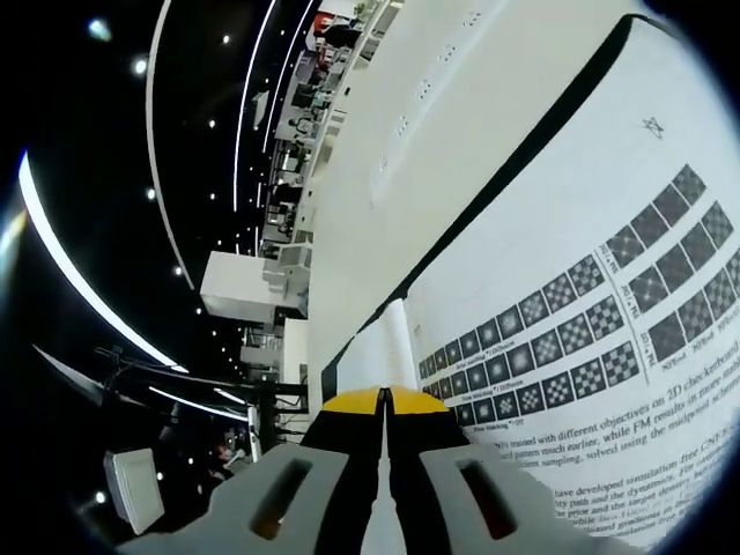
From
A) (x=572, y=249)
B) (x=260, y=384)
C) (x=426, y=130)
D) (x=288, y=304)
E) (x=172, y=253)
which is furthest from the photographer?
(x=288, y=304)

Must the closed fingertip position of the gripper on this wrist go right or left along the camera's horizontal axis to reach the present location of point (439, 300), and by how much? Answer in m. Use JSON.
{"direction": "right", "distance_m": 0.021}

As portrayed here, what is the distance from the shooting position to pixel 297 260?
10.431 ft

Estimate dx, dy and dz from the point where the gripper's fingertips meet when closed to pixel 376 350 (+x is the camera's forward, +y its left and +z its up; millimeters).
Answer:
(40, 7, 14)

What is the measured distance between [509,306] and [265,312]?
4639 mm

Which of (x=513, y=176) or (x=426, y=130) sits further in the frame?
(x=426, y=130)

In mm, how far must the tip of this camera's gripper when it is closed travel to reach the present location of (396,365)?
17

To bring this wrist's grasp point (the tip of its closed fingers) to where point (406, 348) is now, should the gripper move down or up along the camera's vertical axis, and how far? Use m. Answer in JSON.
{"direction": "up", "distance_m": 0.029}

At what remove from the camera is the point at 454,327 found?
0.287 ft

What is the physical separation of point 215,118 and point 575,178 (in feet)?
15.907

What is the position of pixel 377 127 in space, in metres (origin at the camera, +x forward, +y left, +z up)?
(0.274, 0.003, 0.204)

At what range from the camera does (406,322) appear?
0.124 meters

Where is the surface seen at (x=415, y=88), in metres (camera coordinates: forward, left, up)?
(0.178, -0.034, 0.187)

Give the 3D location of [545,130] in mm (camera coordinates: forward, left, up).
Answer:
(63, -63, 58)

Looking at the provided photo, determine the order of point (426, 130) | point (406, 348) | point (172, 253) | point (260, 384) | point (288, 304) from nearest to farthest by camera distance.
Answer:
point (406, 348), point (426, 130), point (260, 384), point (172, 253), point (288, 304)

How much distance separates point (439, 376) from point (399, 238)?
108 millimetres

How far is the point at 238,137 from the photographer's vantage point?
3.758m

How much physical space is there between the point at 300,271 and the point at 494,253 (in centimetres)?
353.4

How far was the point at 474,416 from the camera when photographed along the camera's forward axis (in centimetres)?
7.0

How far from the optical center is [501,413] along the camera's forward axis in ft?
0.198

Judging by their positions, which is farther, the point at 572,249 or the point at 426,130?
the point at 426,130

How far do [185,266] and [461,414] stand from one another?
4551 mm

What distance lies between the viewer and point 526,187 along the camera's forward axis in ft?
0.210

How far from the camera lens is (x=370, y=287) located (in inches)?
8.44

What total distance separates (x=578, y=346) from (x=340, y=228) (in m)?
0.370

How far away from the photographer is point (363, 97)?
1.421 feet
